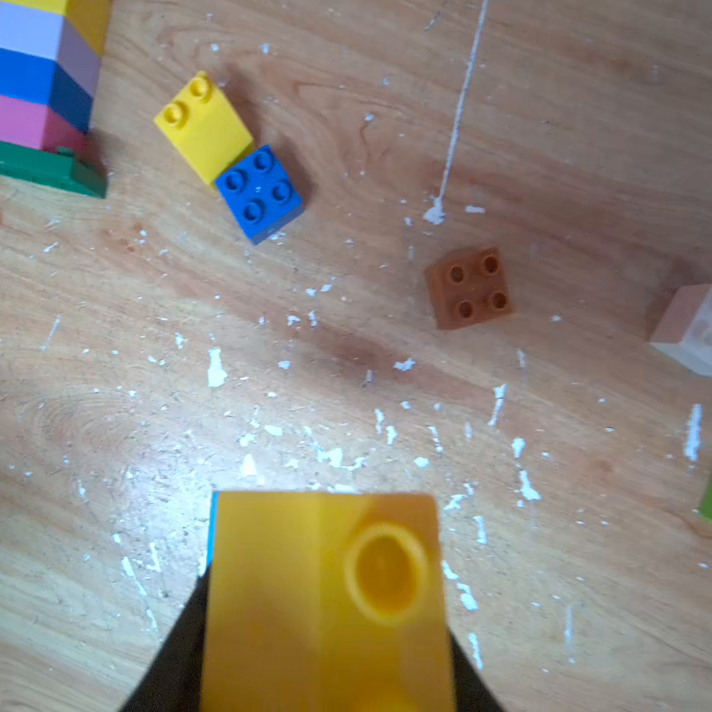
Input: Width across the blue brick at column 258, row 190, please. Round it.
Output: 3 cm or so.
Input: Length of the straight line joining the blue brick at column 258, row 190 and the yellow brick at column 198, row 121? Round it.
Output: Roughly 4 cm in a straight line.
